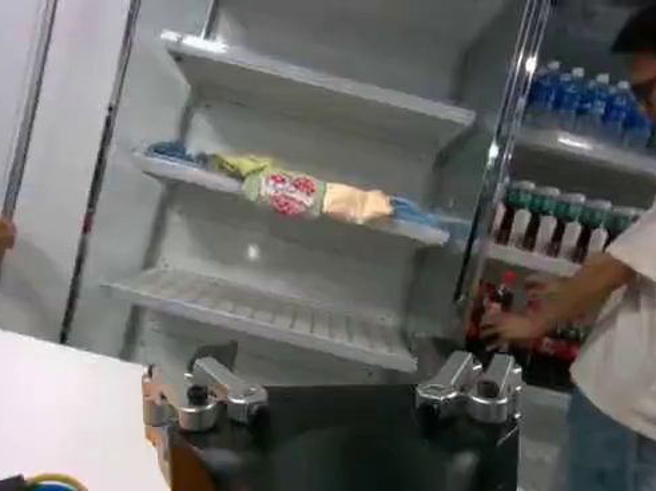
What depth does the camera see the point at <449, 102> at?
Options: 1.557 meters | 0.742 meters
1.557 meters
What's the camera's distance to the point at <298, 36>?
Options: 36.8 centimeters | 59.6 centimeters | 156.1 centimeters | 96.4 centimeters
156.1 centimeters
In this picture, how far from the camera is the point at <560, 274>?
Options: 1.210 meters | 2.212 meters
1.210 meters
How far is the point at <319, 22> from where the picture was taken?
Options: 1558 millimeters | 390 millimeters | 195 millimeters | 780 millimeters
1558 millimeters
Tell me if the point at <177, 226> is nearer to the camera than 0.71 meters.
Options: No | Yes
No
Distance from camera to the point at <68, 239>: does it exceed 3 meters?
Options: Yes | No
No
